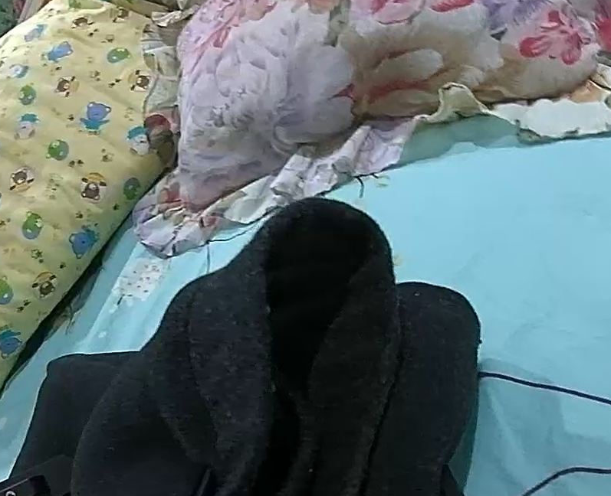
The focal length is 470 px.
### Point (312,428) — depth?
About 9.1 cm.

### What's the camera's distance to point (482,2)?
It's 23.8 cm away.

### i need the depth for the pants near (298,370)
9.8 cm from the camera.

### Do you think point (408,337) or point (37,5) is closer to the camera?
Point (408,337).

